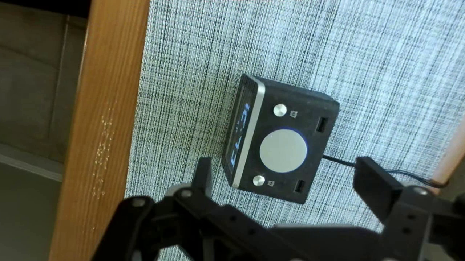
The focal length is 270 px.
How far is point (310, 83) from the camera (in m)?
0.267
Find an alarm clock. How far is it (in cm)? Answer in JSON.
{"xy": [284, 114], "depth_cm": 21.1}
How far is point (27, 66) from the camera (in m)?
0.894
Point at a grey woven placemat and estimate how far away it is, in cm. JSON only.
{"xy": [373, 52], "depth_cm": 25.7}
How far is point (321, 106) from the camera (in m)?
0.213
